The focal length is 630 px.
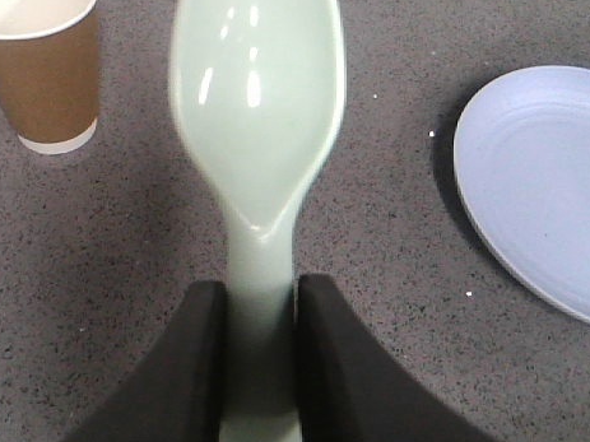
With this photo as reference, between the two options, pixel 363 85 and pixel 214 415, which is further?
pixel 363 85

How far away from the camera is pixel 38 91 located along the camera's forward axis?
0.356 meters

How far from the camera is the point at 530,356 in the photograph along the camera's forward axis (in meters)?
0.424

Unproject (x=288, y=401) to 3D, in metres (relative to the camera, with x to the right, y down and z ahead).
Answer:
(-0.001, 0.033, 0.118)

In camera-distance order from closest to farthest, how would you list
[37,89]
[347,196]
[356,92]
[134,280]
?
[37,89] < [134,280] < [347,196] < [356,92]

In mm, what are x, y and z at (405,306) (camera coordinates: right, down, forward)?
(68, 52, 400)

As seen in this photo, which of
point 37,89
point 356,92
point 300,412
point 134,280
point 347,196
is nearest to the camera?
point 300,412

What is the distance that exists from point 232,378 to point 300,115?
5.3cm

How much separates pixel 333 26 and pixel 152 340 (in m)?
0.305

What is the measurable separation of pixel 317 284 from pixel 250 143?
0.033m

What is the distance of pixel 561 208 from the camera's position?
0.473 meters

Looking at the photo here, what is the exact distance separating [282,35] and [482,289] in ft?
1.051

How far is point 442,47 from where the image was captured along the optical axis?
0.522 metres

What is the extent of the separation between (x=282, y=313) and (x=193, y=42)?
0.059 metres

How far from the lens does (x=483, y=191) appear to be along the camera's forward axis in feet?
1.452

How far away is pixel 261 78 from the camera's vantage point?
0.426ft

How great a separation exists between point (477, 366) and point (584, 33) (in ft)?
1.147

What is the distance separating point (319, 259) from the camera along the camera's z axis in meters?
0.407

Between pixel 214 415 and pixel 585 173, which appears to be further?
pixel 585 173

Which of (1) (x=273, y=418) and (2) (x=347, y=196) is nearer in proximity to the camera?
(1) (x=273, y=418)

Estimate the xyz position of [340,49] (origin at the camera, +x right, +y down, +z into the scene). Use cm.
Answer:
(0.8, -2.8, 10.1)

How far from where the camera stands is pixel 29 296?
0.391m

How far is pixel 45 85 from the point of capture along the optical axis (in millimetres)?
353
